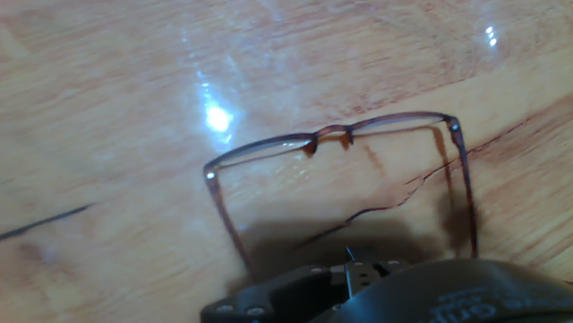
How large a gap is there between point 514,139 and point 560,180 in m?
0.038

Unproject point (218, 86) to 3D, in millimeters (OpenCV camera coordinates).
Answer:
(-39, -41, 217)

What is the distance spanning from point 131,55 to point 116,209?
0.080 meters

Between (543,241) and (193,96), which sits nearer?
(193,96)

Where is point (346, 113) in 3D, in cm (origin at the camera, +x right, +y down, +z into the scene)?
(3.0, -2.8, 22.5)

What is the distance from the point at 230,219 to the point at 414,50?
0.457 ft

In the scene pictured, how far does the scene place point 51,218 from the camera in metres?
0.206

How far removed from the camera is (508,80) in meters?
0.237

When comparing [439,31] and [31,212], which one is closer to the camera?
[31,212]

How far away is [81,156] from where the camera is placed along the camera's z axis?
208mm

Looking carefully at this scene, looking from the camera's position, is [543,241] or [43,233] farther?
[543,241]

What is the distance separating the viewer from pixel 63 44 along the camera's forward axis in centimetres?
20.8

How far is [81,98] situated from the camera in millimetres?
208

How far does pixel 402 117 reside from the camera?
229 mm

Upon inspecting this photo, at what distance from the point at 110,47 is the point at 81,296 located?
5.06 inches

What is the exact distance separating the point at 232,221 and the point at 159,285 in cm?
5.0

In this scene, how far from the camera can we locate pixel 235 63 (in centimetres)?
21.8

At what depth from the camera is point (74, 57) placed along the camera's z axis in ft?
0.683

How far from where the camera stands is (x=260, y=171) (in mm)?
219

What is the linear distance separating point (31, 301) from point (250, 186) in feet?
0.406

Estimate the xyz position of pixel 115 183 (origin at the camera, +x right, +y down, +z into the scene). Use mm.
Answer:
(-92, 10, 210)
